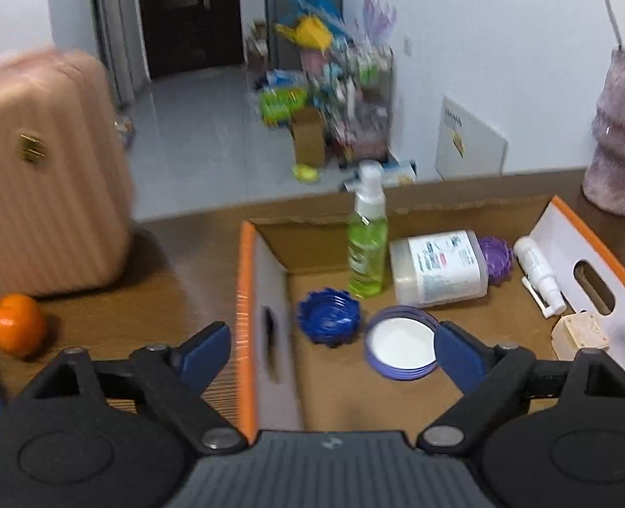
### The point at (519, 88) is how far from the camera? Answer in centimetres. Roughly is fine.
90

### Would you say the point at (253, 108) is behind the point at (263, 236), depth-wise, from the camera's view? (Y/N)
Y

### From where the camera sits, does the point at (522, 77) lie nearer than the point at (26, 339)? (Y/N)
N

